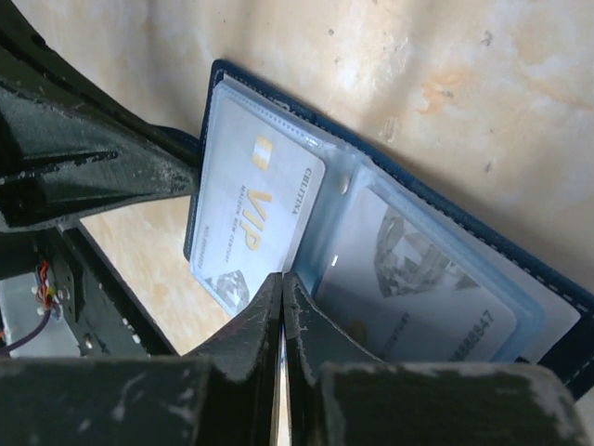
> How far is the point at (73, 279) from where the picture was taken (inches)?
~13.9 inches
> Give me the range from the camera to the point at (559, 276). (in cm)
~9.5 centimeters
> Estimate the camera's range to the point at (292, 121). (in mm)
~135 millimeters
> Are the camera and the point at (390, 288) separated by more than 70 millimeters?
yes
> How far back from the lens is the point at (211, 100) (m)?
~0.171 meters
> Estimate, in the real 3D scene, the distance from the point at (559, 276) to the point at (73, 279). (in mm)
~368 millimeters
